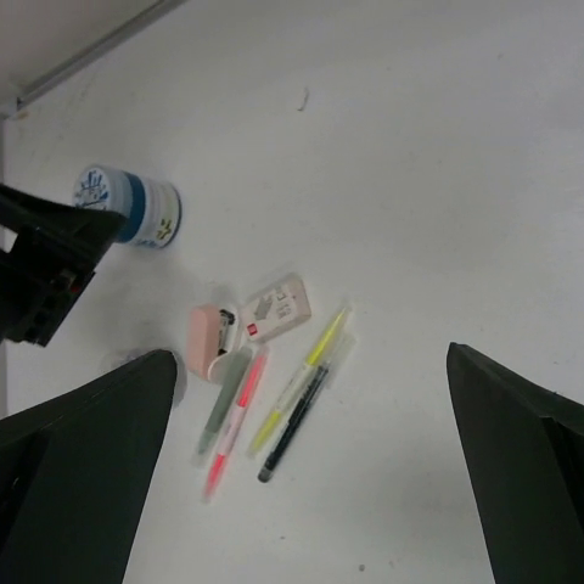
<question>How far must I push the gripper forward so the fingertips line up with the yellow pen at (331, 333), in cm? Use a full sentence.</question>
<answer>Moving straight along its axis, the tool tip reaches the level of the yellow pen at (331, 333) after 12.1 cm.</answer>
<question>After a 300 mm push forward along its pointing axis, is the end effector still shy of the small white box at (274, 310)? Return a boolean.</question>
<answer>False</answer>
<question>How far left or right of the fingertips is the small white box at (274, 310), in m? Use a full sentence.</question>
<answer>The lateral offset of the small white box at (274, 310) from the gripper fingertips is 0.034 m to the left.</answer>
